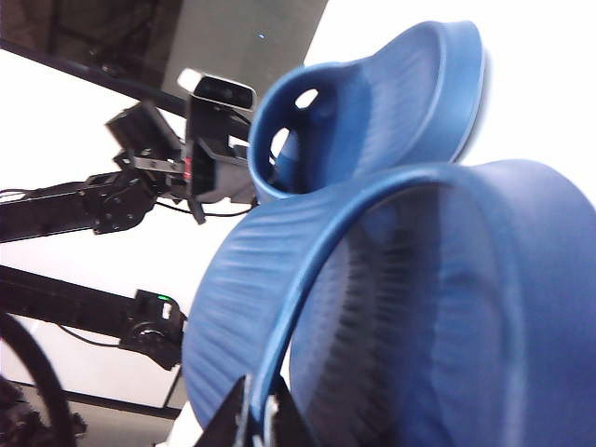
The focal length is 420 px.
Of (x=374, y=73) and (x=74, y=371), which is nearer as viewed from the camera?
(x=374, y=73)

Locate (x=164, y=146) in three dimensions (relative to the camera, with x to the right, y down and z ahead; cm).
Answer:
(-15.7, -8.5, 47.8)

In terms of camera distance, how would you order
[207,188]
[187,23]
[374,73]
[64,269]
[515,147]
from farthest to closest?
[187,23] → [64,269] → [207,188] → [374,73] → [515,147]

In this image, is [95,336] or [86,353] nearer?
[95,336]

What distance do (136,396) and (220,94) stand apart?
4.594ft

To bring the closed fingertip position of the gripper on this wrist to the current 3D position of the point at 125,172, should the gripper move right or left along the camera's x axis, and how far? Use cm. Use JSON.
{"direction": "left", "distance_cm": 19.4}

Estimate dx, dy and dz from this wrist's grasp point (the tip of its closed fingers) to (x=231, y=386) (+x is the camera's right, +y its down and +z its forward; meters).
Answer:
(-0.008, 0.001, 0.003)

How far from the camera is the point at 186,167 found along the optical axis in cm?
41.3

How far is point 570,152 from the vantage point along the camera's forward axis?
0.163 meters

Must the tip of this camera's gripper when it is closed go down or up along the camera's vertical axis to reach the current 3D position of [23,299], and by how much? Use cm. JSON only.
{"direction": "down", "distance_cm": 6.0}

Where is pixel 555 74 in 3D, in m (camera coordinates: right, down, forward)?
(0.108, -0.064, 0.182)

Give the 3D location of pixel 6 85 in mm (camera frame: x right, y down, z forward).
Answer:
(-659, -305, 941)

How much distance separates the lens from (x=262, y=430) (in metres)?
0.082

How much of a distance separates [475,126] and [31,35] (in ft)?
12.654

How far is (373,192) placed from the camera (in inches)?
4.24

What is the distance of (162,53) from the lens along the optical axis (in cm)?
295.6

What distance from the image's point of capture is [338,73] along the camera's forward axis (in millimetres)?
313

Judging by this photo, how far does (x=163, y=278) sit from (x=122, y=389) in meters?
0.527

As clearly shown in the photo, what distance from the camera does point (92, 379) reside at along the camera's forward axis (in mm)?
1441

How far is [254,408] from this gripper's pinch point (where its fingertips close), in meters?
0.010

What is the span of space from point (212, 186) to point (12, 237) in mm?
271

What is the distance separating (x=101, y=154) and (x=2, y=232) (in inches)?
22.67

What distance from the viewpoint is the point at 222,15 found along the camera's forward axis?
9.256 ft

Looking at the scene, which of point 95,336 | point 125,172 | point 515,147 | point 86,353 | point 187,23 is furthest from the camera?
point 187,23

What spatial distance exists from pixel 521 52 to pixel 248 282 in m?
0.183

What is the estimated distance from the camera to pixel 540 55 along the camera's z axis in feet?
0.635

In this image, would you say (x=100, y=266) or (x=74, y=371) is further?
(x=74, y=371)
